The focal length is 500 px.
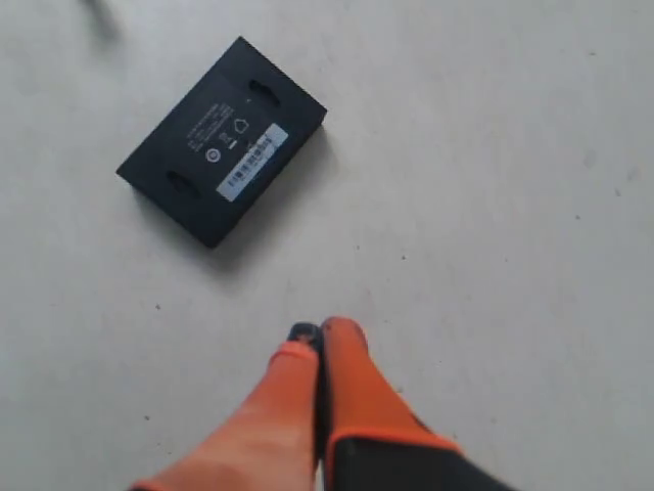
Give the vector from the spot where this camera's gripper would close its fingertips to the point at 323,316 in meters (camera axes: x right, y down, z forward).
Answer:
(-0.001, 0.011, 0.120)

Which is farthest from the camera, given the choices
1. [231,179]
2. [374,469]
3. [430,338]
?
[430,338]

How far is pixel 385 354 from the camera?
0.24m

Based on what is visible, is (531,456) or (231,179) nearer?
(231,179)

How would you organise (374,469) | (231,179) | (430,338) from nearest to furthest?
(374,469)
(231,179)
(430,338)

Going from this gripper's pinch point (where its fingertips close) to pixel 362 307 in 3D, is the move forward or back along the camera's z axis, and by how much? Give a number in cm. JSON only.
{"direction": "forward", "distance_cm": 12.2}

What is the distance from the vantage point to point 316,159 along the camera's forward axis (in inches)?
9.68

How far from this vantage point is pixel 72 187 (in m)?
0.23

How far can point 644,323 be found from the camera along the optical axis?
10.23 inches

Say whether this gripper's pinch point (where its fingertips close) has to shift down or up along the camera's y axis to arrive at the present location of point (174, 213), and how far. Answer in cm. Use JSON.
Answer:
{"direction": "up", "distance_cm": 3.7}

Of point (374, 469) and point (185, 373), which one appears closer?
point (374, 469)

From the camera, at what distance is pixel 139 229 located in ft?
0.77

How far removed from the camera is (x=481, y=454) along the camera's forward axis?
24.3 centimetres

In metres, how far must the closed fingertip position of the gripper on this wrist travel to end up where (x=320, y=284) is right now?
0.12

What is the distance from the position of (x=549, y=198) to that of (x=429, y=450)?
22.1 centimetres

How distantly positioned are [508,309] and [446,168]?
3.01 inches

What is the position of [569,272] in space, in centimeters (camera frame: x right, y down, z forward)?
(12.3, 2.4, 25.7)

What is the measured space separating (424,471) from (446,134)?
0.698ft

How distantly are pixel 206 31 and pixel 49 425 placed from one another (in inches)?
7.62

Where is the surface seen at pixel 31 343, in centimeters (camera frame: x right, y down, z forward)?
(-13.0, 5.2, 22.5)

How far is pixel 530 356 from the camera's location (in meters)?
0.25

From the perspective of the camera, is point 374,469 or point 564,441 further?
point 564,441

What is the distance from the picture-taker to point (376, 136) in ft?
0.82

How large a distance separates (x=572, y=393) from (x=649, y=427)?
1.77 inches

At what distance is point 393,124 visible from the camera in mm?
252

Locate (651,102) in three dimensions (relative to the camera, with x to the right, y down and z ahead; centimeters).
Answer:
(17.4, -6.6, 27.1)

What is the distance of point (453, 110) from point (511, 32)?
54 mm
